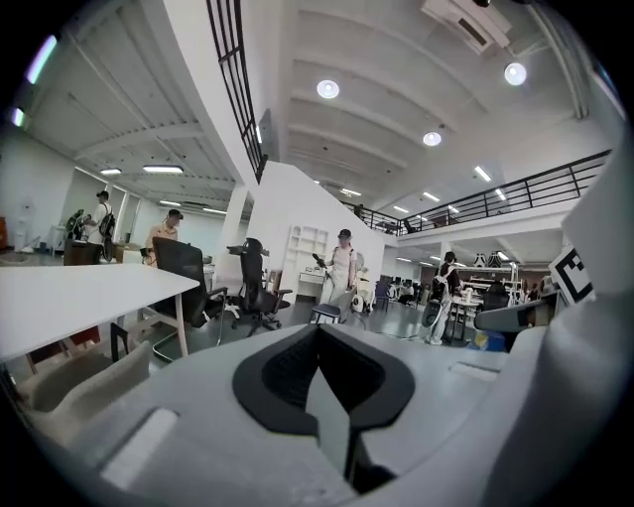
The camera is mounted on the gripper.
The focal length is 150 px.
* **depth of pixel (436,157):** 432.6 centimeters
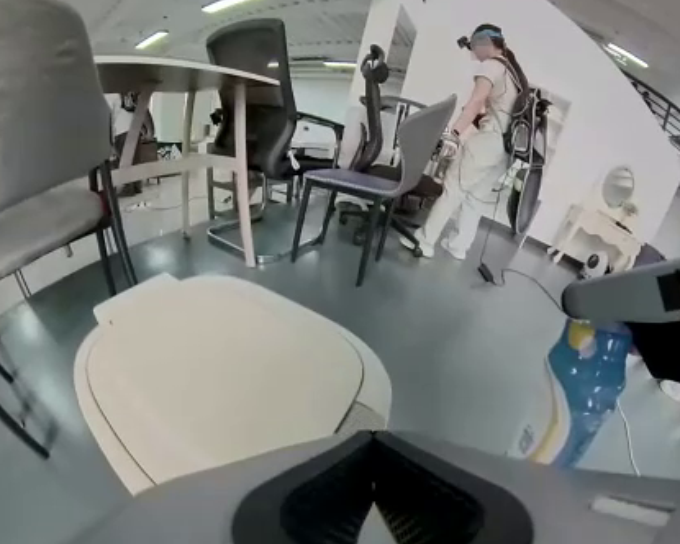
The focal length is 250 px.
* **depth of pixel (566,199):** 241.9 centimeters
